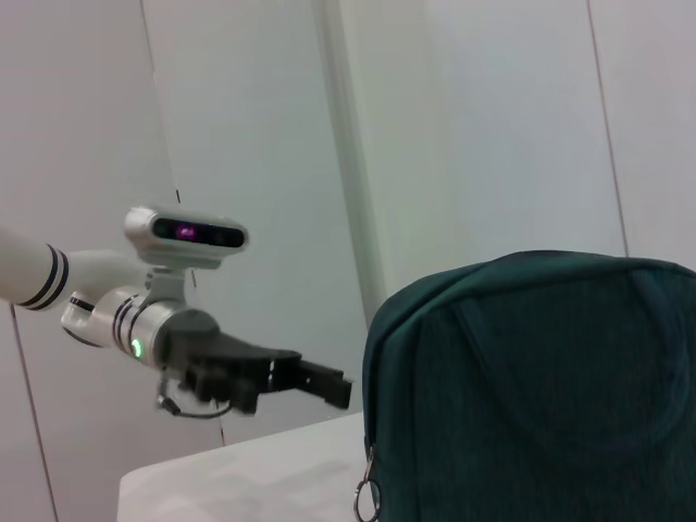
Tell which is farther away: the spot at pixel 497,500 or the spot at pixel 442,250.
spot at pixel 442,250
I want the one farther from the camera, the spot at pixel 679,46 or the spot at pixel 290,348.
spot at pixel 290,348
Looking at this photo, what's the depth of the spot at pixel 411,312, in inches? A rough figure will do.
15
Camera-to-spot at pixel 232,22 range, in inches? A rough figure will do.
54
How far from the camera would you say the spot at pixel 332,317 is, in inches? A rough figure will do.
55
Compute the norm of the vector from the spot at pixel 332,317 to the spot at pixel 290,348. Answer in inches. A rough figure will do.
4
Distance of the spot at pixel 497,500 relative to the spot at pixel 679,46, in inches? A rough figure will do.
18
